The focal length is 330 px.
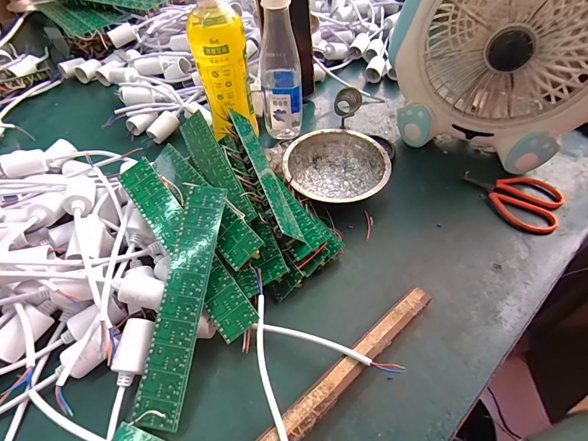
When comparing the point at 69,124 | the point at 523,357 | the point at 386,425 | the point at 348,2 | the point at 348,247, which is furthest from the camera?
the point at 523,357

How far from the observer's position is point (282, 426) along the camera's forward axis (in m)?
0.24

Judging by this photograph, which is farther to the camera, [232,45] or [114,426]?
[232,45]

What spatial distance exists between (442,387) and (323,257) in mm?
153

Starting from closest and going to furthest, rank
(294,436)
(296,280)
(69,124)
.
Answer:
(294,436), (296,280), (69,124)

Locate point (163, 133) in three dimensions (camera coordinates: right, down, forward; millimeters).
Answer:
(-192, -128, 489)

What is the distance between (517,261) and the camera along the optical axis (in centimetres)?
35.9

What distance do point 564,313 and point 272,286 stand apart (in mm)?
951

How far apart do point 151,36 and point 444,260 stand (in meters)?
0.64

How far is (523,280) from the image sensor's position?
34.4cm

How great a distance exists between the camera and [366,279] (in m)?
0.35

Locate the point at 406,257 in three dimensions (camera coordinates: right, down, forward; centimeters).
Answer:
(12.5, 4.1, 36.7)

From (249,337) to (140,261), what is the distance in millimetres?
143

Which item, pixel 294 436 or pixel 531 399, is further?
pixel 531 399

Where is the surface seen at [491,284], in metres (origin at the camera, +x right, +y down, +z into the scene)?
(0.205, 0.066, 0.343)

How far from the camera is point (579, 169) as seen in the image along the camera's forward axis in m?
0.44

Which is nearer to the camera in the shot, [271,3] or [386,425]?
[386,425]

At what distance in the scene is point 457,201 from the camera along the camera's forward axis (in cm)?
41.4

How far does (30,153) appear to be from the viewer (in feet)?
1.43

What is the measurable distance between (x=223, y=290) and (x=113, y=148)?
0.33 metres

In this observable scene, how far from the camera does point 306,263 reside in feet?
1.11

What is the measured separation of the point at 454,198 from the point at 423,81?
0.15m

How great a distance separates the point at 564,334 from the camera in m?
0.90
